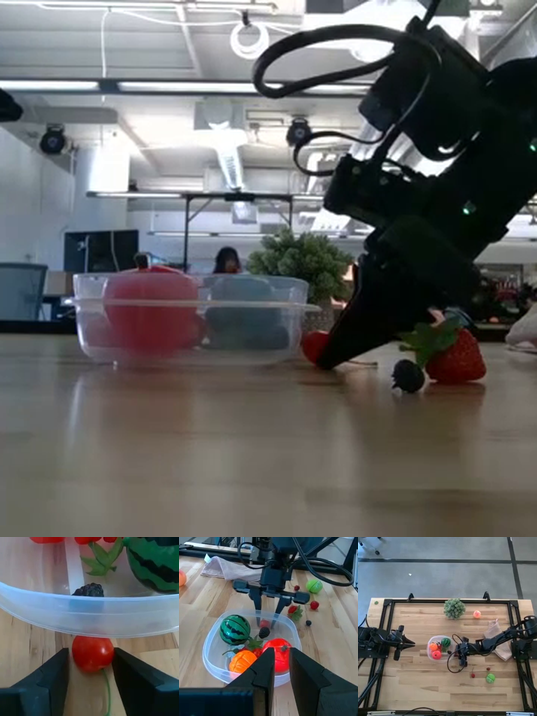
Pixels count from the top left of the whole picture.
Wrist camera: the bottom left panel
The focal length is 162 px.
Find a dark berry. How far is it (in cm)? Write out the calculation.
Location: (89, 590)
Opposite edges: (77, 588), (103, 590)
Size in the image = sqrt((103 - 77)^2 + (590 - 588)^2) = 26 px
Real size: about 1.6 cm
Depth = focal length * real size / size in the image = 162 * 1.6 / 26 = 10.0 cm
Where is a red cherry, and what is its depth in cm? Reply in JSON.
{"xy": [92, 652], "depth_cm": 9.9}
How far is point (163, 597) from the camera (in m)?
0.067
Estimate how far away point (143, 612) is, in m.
0.073
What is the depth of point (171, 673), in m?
0.109
